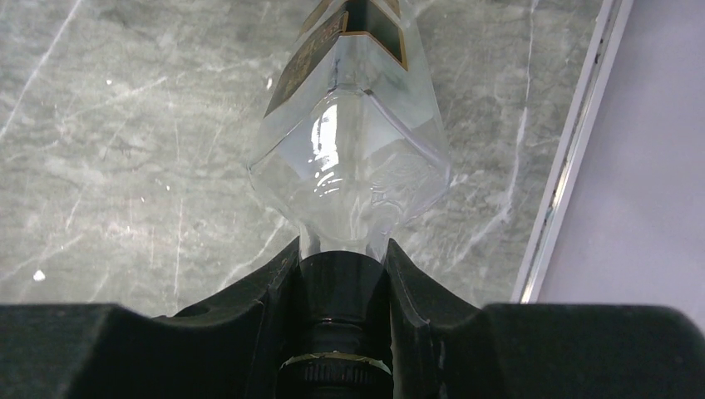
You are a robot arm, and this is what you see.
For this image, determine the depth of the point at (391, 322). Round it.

4 inches.

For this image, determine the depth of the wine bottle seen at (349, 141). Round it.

5 inches.

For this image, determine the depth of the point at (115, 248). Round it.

12 inches.

